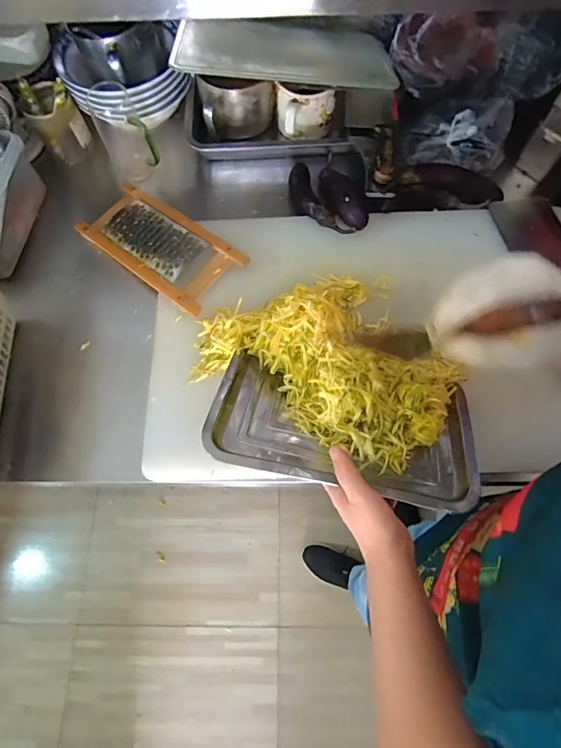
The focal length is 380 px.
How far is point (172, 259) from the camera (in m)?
0.587
